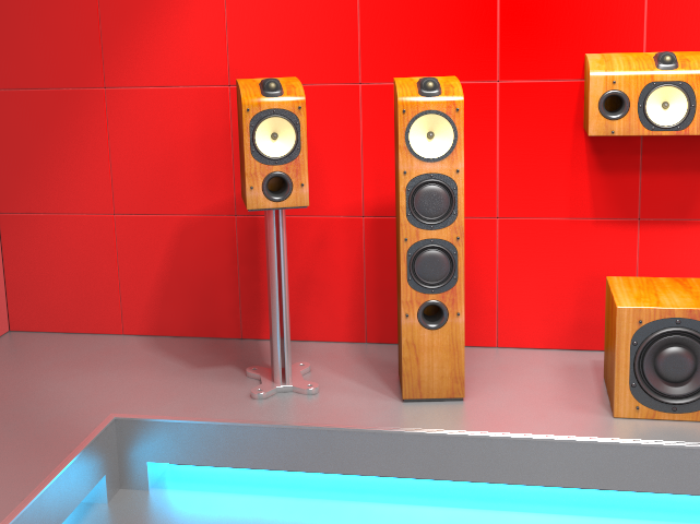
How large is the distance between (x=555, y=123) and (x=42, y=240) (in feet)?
6.79

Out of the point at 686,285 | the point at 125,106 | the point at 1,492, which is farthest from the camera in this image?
the point at 125,106

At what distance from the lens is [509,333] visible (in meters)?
3.67

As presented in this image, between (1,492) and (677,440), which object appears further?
(677,440)

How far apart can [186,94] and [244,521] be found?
160 centimetres

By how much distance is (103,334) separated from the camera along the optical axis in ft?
13.0

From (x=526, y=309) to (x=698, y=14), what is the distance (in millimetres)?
1201

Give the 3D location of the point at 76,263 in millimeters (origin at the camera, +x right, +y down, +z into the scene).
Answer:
(-1103, 6, 3898)

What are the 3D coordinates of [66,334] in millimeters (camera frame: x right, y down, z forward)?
(-1163, 296, 3967)

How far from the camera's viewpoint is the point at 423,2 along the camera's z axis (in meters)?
3.42

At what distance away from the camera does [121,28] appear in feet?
11.9

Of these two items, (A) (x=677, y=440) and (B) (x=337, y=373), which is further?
(B) (x=337, y=373)

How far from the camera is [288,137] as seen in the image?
3.08 metres

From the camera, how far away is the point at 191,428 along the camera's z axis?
310 centimetres

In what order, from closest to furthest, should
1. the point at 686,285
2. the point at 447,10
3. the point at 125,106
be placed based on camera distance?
1. the point at 686,285
2. the point at 447,10
3. the point at 125,106

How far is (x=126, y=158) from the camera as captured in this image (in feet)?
12.3

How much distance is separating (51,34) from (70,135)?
0.40 meters

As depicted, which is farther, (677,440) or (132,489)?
(132,489)

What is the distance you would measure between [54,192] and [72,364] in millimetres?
705

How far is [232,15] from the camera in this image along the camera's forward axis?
139 inches

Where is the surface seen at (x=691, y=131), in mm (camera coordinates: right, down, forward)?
(1114, -426, 3160)

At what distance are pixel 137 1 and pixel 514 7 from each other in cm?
140

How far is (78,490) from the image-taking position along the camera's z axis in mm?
2887
